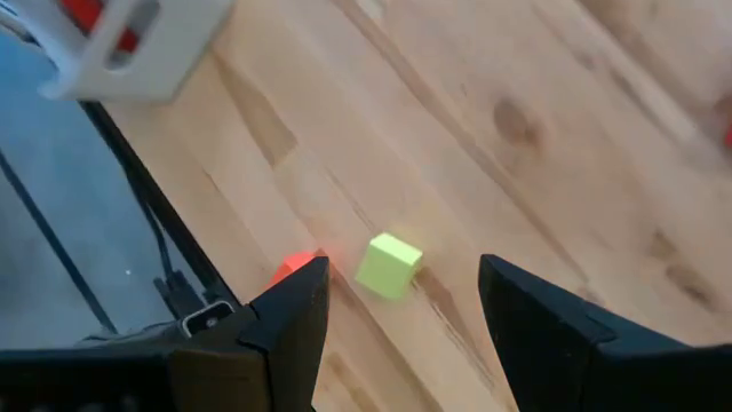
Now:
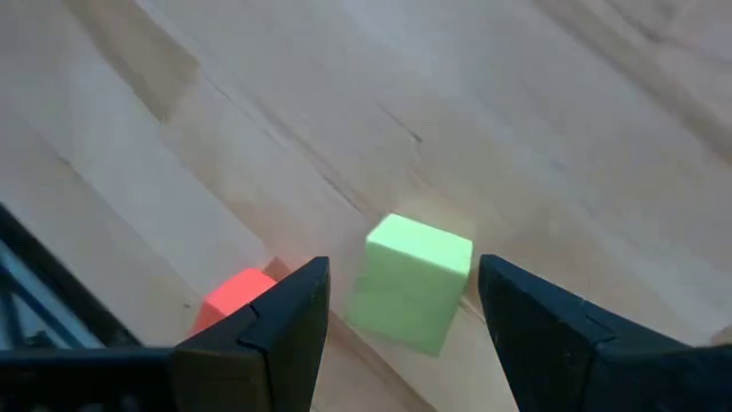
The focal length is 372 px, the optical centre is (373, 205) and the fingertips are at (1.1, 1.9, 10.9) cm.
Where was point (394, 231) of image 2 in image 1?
[384, 241]
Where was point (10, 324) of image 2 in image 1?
[165, 262]
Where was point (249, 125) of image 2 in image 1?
[319, 177]
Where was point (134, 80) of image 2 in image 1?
[261, 143]
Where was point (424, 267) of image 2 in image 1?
[397, 261]
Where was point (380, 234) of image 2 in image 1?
[377, 241]
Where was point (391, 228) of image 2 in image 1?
[383, 240]
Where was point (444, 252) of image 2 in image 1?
[407, 255]
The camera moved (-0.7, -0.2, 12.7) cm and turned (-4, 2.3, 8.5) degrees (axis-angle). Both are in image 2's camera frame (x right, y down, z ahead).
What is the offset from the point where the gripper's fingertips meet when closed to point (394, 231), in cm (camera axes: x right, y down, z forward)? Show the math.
Match in image 1: (384, 241)
Lens distortion: small
Corrected for the turn = (384, 241) rotated by (4, -2.3, -8.5) degrees = (372, 214)
Parallax in x = 372 - 394 = -22 px
Pixels from centre = 372 - 373 = -1 px
Depth = (focal length * move right - pixels from centre * move ahead) / parallax = (372 * (-0.7) - (-1) * 12.7) / (-22) = (-260.4 - (-12.7)) / (-22) = -247.7 / (-22) = 11.3 cm
Right of the camera = (x - centre x) * depth / focal length = (394 - 373) * 11.3 / 372 = 0.6 cm
Down from the camera = (y - centre y) * depth / focal length = (231 - 205) * 11.3 / 372 = 0.8 cm
Offset = (right, down, depth) - fingertips = (0.6, 0.8, 11.3) - (1.1, 1.9, 10.9) = (-0.5, -1.1, 0.4) cm
If I closed now, would that point be between the fingertips? maybe
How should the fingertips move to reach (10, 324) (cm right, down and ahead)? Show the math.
Match in image 1: (165, 262)
Lens distortion: small
Corrected for the turn = (165, 262) rotated by (4, -2.3, -8.5) degrees = (156, 268)
Parallax in x = 156 - 10 = 146 px
Pixels from centre = 156 - 373 = -217 px
Depth = (focal length * move right - pixels from centre * move ahead) / parallax = (372 * (-0.7) - (-217) * 12.7) / 146 = (-260.4 - (-2755.9)) / 146 = 2495.5 / 146 = 17.1 cm
Right of the camera ≈ -16.9 cm
Down from the camera ≈ 5.5 cm
Offset = (right, down, depth) - fingertips = (-16.9, 5.5, 17.1) - (1.1, 1.9, 10.9) = (-18.0, 3.6, 6.2) cm
If I closed now, would that point be between the fingertips? no
